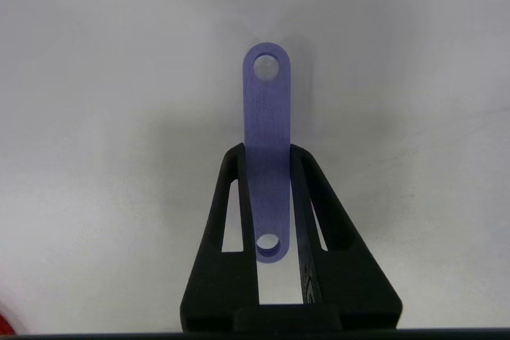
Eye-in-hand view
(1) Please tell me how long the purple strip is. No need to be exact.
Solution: 9 cm.
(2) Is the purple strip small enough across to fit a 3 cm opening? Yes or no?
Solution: Yes.
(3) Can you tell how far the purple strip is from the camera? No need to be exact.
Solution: 11 cm.
